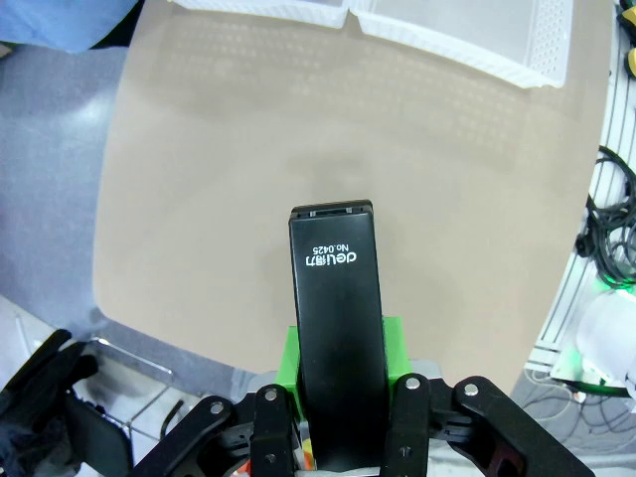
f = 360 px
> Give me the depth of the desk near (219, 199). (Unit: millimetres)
397mm.
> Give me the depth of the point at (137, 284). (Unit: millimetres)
433mm.
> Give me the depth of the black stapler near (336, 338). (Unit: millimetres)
112mm.
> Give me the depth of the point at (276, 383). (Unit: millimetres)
116mm.
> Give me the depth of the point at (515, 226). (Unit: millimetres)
369mm.
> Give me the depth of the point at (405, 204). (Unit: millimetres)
378mm.
